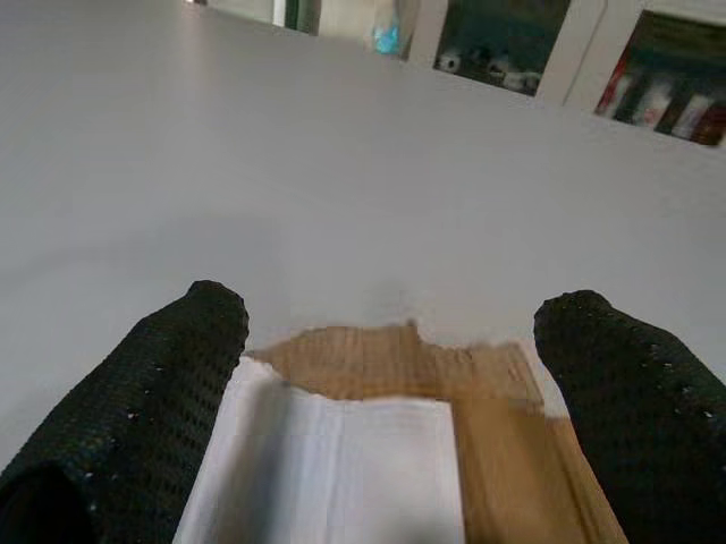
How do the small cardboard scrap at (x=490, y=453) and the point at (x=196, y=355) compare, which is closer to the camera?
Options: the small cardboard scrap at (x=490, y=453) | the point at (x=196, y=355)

the point at (x=196, y=355)

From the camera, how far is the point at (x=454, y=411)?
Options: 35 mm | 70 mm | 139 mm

139 mm

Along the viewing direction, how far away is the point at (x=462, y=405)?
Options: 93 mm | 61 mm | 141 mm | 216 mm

141 mm

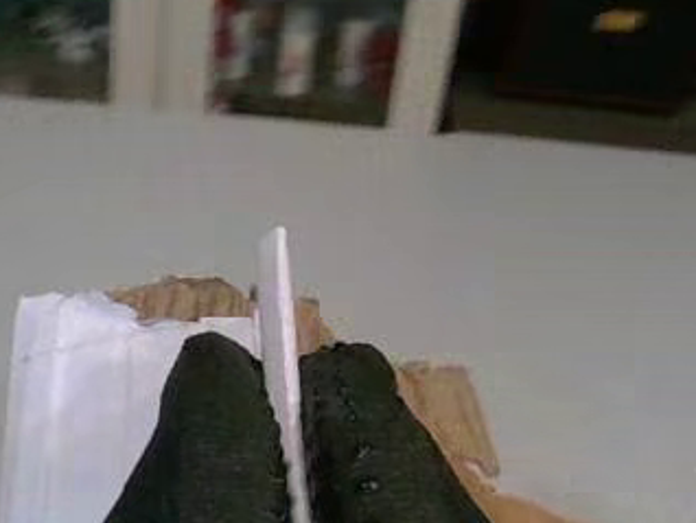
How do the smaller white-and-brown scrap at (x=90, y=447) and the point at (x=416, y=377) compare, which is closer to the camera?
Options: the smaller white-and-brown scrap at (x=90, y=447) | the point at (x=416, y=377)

the smaller white-and-brown scrap at (x=90, y=447)

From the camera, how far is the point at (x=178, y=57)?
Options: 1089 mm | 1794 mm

1089 mm

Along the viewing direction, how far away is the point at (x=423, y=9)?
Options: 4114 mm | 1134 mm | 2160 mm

1134 mm

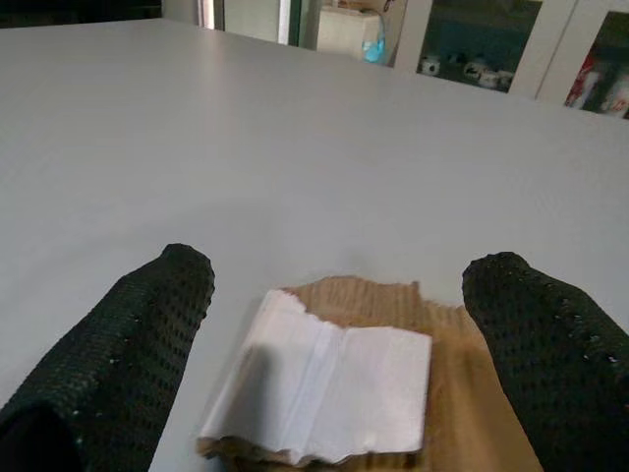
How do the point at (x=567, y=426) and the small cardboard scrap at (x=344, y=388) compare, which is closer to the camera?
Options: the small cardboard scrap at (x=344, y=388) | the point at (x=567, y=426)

the point at (x=567, y=426)

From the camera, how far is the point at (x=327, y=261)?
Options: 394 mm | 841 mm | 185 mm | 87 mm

185 mm

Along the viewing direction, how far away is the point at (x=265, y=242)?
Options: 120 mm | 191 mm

191 mm

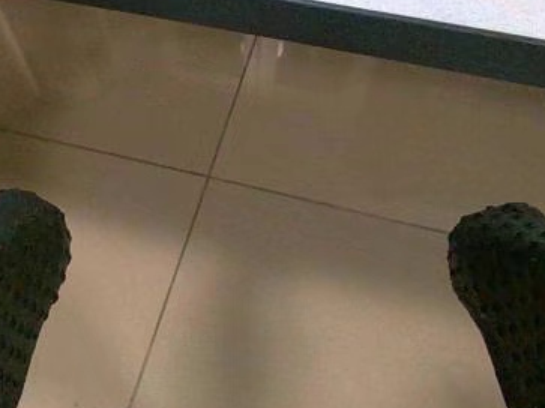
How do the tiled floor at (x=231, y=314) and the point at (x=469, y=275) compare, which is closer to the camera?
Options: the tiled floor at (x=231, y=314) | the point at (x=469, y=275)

the point at (x=469, y=275)

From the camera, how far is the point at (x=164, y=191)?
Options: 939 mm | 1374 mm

939 mm

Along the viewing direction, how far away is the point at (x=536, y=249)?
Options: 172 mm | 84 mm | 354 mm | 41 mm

84 mm

